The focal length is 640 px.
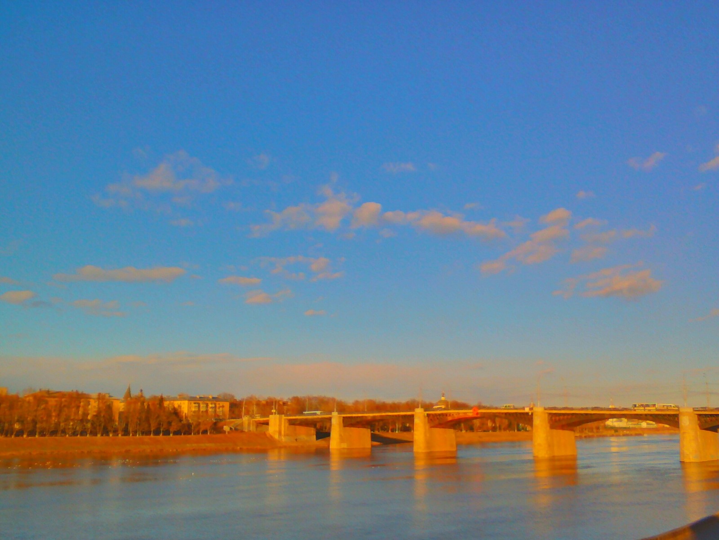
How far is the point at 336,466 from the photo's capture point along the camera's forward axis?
2810 inches

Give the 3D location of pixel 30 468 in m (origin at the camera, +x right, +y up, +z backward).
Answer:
(-32.97, -19.90, -63.84)

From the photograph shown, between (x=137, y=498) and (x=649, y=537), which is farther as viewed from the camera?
(x=137, y=498)

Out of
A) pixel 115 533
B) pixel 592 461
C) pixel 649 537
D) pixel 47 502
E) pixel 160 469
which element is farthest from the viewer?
pixel 592 461

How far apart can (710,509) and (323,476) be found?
3286 cm

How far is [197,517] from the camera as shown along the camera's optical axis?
112 feet

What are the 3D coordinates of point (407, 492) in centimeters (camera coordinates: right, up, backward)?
(341, -1574, -4500)

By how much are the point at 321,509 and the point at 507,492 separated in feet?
50.5

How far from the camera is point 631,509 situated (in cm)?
3572

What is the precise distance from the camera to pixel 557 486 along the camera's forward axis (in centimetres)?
4800

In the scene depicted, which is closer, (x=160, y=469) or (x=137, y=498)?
(x=137, y=498)

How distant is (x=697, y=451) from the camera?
6706cm

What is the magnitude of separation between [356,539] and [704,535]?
14046 mm

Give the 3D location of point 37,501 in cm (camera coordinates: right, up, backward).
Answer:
(-2014, -1443, -3981)

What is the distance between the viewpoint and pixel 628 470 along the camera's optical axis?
62406mm

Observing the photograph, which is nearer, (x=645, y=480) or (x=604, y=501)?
(x=604, y=501)

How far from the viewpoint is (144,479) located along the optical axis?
178 ft

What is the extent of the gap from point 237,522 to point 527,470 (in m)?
39.7

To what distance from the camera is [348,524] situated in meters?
31.5

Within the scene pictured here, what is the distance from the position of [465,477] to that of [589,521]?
85.2 ft

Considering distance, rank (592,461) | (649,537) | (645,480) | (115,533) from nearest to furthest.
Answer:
(649,537)
(115,533)
(645,480)
(592,461)

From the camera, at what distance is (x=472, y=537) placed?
28062 millimetres

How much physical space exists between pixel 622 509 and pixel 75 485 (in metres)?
38.8
